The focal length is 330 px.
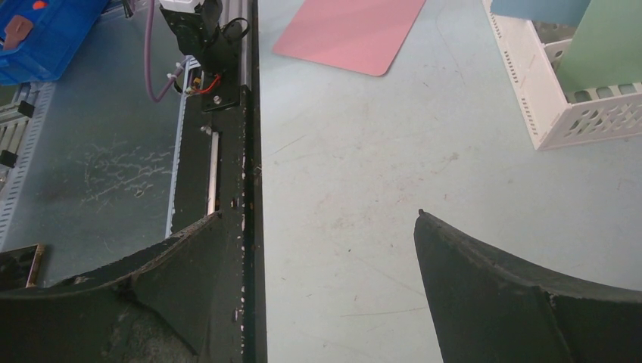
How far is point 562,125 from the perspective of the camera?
0.35 meters

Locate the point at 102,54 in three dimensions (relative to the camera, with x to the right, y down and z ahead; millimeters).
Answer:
(-489, -281, 714)

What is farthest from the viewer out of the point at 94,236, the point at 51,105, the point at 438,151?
the point at 51,105

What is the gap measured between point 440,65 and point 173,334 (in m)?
0.49

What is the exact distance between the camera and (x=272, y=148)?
0.50m

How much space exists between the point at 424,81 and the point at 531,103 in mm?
146

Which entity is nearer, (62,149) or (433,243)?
(433,243)

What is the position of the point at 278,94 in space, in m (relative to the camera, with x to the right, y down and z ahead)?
(-0.074, -0.145, 0.539)

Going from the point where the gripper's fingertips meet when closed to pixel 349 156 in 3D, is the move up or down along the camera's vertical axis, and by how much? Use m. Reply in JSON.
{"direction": "up", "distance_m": 0.053}

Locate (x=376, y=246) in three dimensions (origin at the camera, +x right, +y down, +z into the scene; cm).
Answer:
(6.5, 7.9, 40.1)

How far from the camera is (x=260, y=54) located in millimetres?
588

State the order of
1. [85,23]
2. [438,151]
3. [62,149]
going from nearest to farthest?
[438,151] → [62,149] → [85,23]

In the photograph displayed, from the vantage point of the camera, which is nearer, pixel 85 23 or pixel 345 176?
pixel 345 176

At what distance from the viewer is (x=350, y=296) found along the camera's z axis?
0.39m

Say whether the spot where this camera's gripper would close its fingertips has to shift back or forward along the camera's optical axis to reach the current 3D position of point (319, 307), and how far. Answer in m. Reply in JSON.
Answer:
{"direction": "forward", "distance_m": 0.241}

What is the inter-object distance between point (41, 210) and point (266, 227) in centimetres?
44.2

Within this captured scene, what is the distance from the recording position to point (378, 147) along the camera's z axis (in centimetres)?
45.2

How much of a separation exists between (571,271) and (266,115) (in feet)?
1.47

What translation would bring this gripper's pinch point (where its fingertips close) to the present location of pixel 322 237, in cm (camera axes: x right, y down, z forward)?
(0.0, 5.6, 27.3)

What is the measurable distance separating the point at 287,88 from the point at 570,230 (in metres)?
0.43

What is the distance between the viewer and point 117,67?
0.68m

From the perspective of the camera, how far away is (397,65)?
499mm

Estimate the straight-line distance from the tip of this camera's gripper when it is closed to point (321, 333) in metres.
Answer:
0.28

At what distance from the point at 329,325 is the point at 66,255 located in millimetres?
447

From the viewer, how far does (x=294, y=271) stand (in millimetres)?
416

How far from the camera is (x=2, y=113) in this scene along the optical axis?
0.70 meters

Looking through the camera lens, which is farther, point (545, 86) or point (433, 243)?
point (545, 86)
